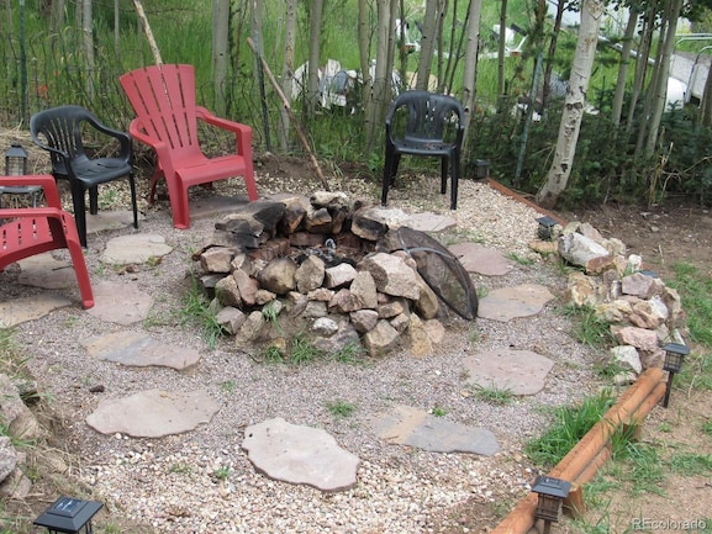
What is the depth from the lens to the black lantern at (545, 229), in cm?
482.0
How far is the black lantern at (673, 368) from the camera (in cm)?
320.9
